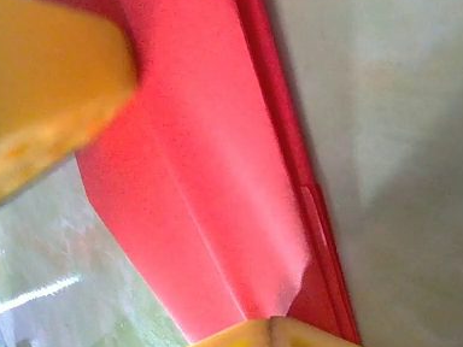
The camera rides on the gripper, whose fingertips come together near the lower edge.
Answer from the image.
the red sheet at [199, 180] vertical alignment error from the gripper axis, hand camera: 2.7cm up.
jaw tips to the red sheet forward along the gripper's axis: 1.7cm.
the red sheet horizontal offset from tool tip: 1.5cm to the left.
